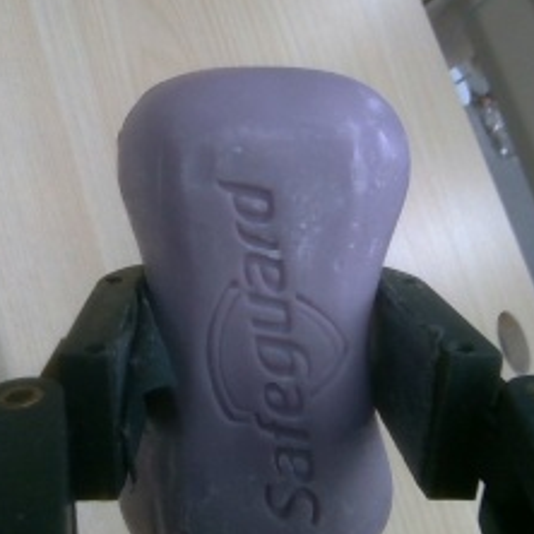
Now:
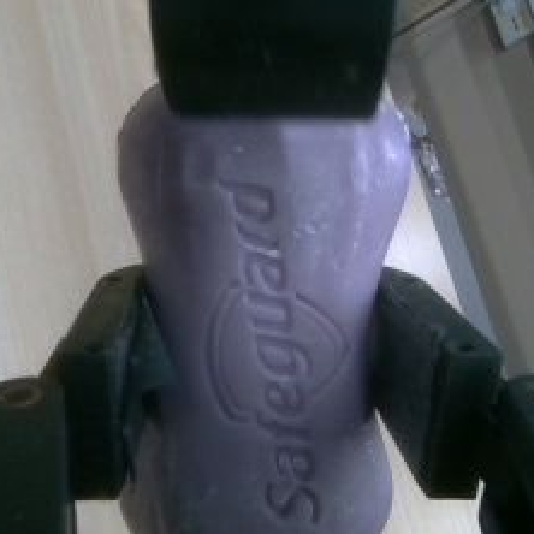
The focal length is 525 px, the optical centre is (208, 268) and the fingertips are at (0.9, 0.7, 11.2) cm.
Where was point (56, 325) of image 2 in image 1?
[50, 305]
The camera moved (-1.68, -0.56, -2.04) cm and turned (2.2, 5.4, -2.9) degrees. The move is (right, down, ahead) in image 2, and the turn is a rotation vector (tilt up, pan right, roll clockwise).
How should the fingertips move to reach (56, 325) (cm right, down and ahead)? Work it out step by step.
Match in image 1: (50, 305)
Lens distortion: small
Corrected for the turn = (50, 305) rotated by (-2.2, -5.4, 2.9) degrees = (-9, 317)
Parallax in x = -9 − 56 = -65 px
Pixels from centre = -9 − 208 = -217 px
Depth = (focal length × move right − pixels from centre × move ahead) ÷ parallax = (525 × (-1.68) − (-217) × (-2.04)) ÷ (-65) = (-882 − 442.68) ÷ (-65) = -1324.68 ÷ (-65) = 20.4 cm
Right of the camera = (x − centre x) × depth ÷ focal length = (56 − 208) × 20.4 ÷ 525 = -5.9 cm
Down from the camera = (y − centre y) × depth ÷ focal length = (325 − 268) × 20.4 ÷ 525 = 2.2 cm
Offset = (right, down, depth) − fingertips = (-5.9, 2.2, 20.4) − (0.9, 0.7, 11.2) = (-6.8, 1.5, 9.2) cm
Would the fingertips close on that exact spot? no
